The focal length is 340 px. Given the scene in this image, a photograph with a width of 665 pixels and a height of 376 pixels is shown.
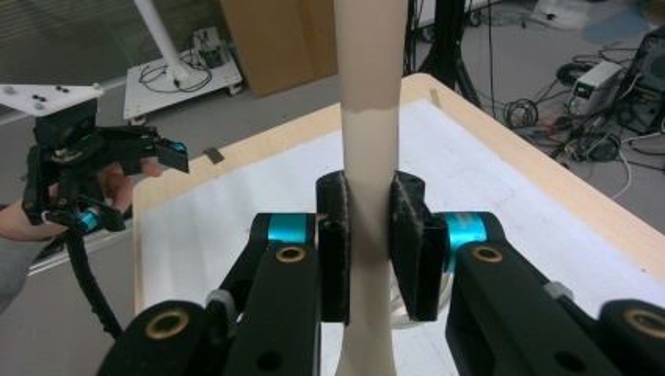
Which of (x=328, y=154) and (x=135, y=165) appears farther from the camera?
(x=328, y=154)

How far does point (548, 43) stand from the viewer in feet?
6.433

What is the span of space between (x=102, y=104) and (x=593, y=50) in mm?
2957

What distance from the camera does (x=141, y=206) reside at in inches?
21.23

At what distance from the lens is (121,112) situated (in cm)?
211.4

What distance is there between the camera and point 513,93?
1689mm

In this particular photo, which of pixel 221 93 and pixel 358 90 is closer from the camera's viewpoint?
pixel 358 90

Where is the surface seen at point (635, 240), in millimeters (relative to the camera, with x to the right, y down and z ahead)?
(338, 59, 377)

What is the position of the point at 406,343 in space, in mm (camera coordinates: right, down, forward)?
(73, 153, 332)

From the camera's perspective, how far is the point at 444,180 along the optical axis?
46.9 centimetres

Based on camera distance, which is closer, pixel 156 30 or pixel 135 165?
pixel 135 165

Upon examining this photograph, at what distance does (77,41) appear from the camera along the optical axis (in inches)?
85.11

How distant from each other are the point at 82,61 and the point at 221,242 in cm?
250.8

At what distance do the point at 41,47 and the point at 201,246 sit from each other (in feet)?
8.247

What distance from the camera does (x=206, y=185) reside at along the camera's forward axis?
0.537 meters

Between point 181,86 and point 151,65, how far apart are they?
1.674 feet

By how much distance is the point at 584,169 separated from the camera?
4.226 ft
